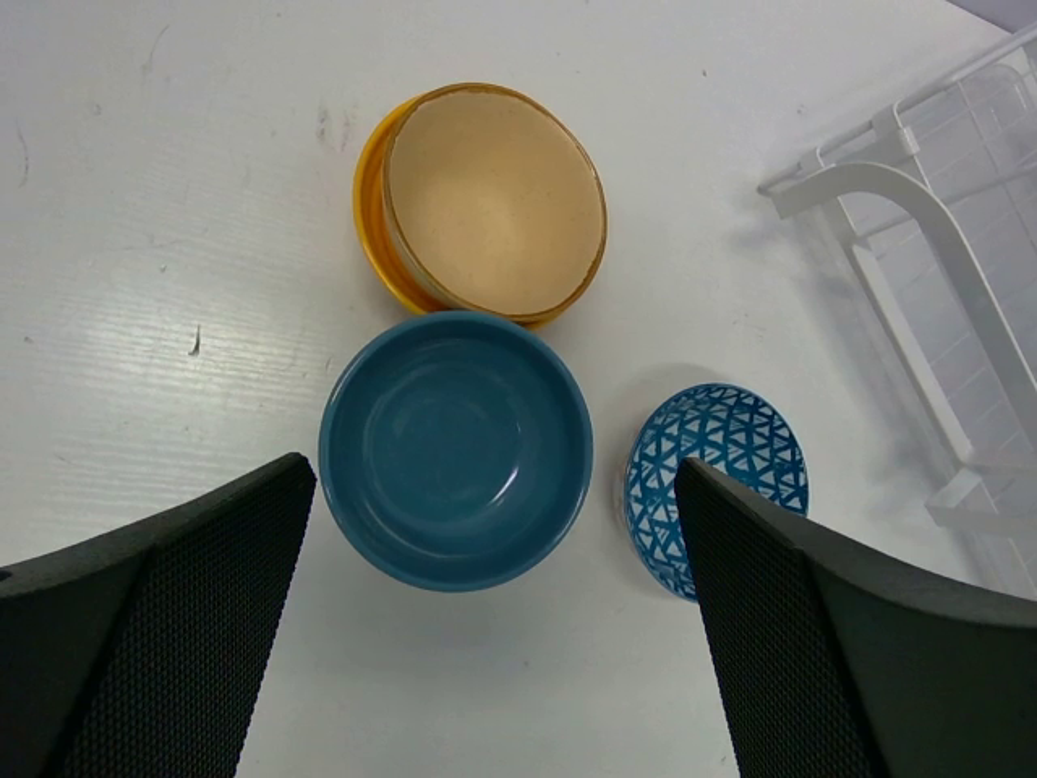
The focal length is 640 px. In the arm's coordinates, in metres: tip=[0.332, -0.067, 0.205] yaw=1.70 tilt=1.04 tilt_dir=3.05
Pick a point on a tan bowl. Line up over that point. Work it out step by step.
Tan bowl: at (491, 187)
Where the gripper would land: (389, 466)
Error right in the image ≈ 0.052 m
Error up in the image ≈ 0.149 m
Image right, in the arm's axes = (cos(yaw), sin(yaw)) = (cos(1.70), sin(1.70)) = (-0.129, 0.992)
Image up, in the arm's axes = (-sin(yaw), cos(yaw)) = (-0.992, -0.129)
Move = error right × image right + error up × image up = 0.052 × (-0.129, 0.992) + 0.149 × (-0.992, -0.129) = (-0.155, 0.032) m
Target = tip + move = (0.332, -0.067) + (-0.155, 0.032) = (0.177, -0.035) m
Distance to move = √((-0.155)² + 0.032²) = 0.158 m
Lined up to begin with (within 0.02 m)? 0.158 ≥ 0.02, so no
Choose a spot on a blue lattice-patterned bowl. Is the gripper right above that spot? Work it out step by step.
Blue lattice-patterned bowl: at (721, 425)
Where the gripper would land: (389, 466)
Error right in the image ≈ 0.195 m
Error up in the image ≈ 0.026 m
Image right, in the arm's axes = (cos(yaw), sin(yaw)) = (cos(1.70), sin(1.70)) = (-0.129, 0.992)
Image up, in the arm's axes = (-sin(yaw), cos(yaw)) = (-0.992, -0.129)
Move = error right × image right + error up × image up = 0.195 × (-0.129, 0.992) + 0.026 × (-0.992, -0.129) = (-0.051, 0.190) m
Target = tip + move = (0.332, -0.067) + (-0.051, 0.190) = (0.281, 0.123) m
Distance to move = √((-0.051)² + 0.190²) = 0.197 m
Lined up (within 0.02 m)? 0.197 ≥ 0.02, so no
